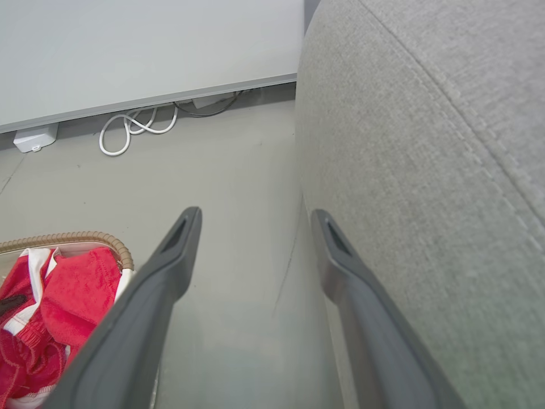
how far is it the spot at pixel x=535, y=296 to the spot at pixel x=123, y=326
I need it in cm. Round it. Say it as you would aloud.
eleven centimetres
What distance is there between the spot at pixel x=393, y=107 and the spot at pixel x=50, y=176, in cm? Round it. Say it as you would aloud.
seventy-three centimetres
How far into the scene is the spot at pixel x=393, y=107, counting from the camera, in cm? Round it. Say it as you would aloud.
fourteen centimetres
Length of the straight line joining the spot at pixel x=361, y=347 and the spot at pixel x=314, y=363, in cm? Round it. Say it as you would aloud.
thirty-four centimetres
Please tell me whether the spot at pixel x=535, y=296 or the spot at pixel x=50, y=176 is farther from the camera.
the spot at pixel x=50, y=176
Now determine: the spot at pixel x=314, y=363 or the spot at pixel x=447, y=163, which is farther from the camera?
the spot at pixel x=314, y=363
